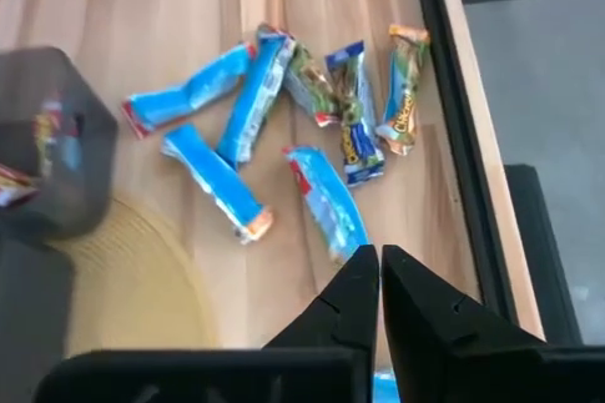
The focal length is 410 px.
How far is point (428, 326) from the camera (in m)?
0.067
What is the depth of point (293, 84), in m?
0.367
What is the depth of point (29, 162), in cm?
36.7
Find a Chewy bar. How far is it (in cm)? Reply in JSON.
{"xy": [185, 147], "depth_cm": 34.0}
